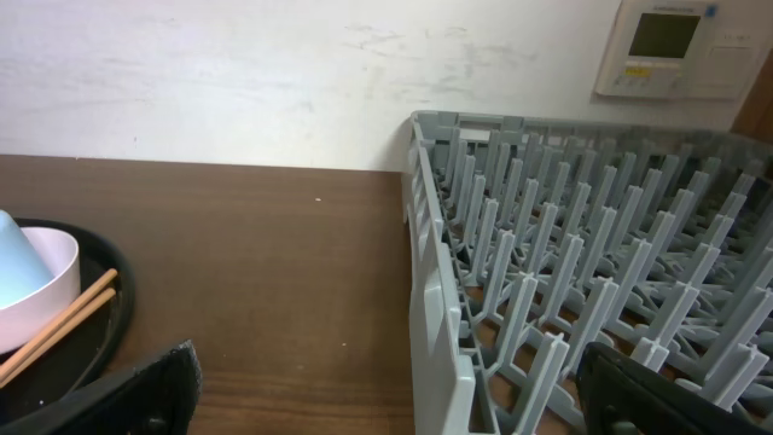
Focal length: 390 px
If I poke the light-blue cup at [25, 273] on its left side, will it slide toward the centre of the photo?
[A] no
[B] yes
[B]

Is the light-blue cup at [25, 273] less or more of a hazard to an arm working on the right side of the view than to one on the left?
[A] more
[B] less
[B]

